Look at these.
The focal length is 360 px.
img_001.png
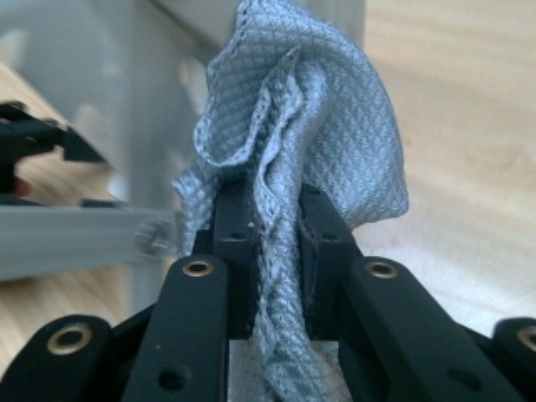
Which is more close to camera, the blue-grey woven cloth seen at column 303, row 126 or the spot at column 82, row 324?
Looking at the blue-grey woven cloth seen at column 303, row 126 and the spot at column 82, row 324, what sits nearer the lens is the spot at column 82, row 324.

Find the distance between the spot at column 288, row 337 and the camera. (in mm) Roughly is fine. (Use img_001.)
Seen from the camera, the spot at column 288, row 337 lies at a depth of 81 millimetres.

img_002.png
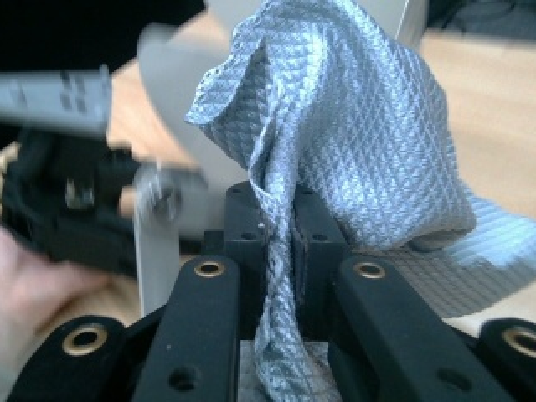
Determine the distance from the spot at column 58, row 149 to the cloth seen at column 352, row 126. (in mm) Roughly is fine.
The distance from the spot at column 58, row 149 to the cloth seen at column 352, row 126 is 142 millimetres.

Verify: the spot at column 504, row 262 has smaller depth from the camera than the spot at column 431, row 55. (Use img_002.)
Yes

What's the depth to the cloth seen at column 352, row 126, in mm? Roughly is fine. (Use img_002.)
Measured from the camera, the cloth seen at column 352, row 126 is 115 millimetres away.

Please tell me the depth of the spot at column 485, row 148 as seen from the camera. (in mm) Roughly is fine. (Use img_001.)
From the lens, the spot at column 485, row 148 is about 202 millimetres away.

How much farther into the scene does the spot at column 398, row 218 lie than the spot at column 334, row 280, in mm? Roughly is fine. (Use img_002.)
The depth of the spot at column 398, row 218 exceeds that of the spot at column 334, row 280 by 27 millimetres.

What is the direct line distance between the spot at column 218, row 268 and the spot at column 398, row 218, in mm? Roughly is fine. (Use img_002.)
Going straight from the spot at column 218, row 268 to the spot at column 398, row 218 covers 58 millimetres.

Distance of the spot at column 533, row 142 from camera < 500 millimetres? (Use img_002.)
Yes

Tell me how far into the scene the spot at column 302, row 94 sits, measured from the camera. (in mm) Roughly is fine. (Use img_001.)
Looking through the camera, the spot at column 302, row 94 is about 109 millimetres away.

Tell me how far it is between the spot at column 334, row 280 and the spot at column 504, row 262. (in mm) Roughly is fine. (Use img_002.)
As the crow flies, the spot at column 334, row 280 to the spot at column 504, row 262 is 76 millimetres.

